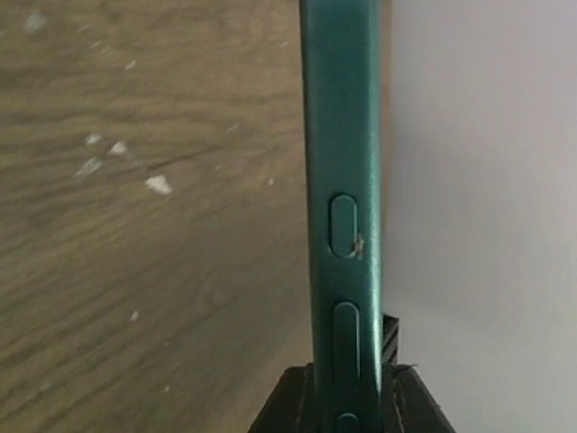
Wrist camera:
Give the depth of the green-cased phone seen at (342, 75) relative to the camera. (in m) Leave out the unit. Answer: 0.070
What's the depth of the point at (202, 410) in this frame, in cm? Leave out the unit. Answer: 39.1
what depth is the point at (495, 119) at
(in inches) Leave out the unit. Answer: 26.7
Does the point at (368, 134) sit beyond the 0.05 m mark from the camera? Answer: yes
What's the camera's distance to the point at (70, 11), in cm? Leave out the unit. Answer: 25.7
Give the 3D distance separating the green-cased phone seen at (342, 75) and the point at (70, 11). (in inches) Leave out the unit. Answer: 8.8
